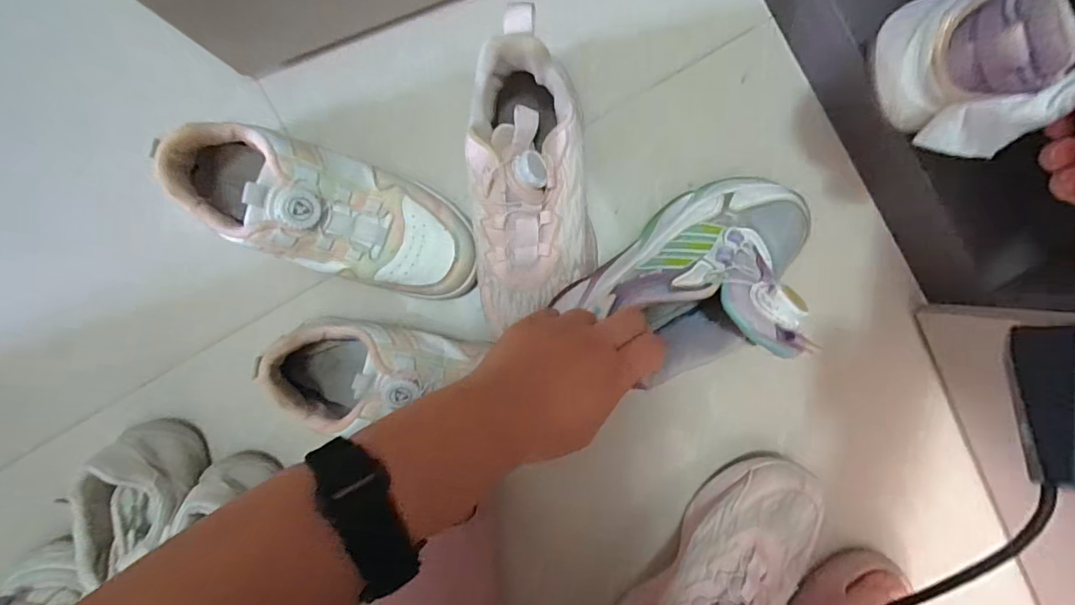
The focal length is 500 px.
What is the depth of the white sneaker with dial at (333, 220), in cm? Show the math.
Opposite edges: (151, 152), (475, 265)
Actual size ≈ 27.2 cm
Size in pixels = √((475 − 151)² + (265 − 152)²) = 343 px
Distance = focal length × actual size / size in pixels = 500 × 27.2 / 343 = 39.7 cm
